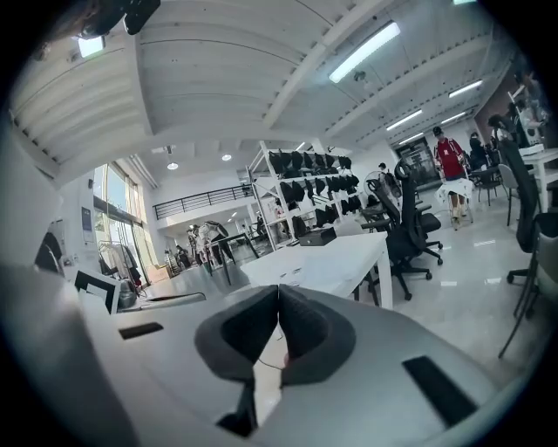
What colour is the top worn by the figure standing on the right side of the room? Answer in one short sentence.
The top is red.
Could you estimate how far the spot at (290, 272) is from the camera? Answer in metres. Round it.
0.5 metres from the camera.
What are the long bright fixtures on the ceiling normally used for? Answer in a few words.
Lighting the room
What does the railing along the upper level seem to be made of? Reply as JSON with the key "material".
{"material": "metal"}
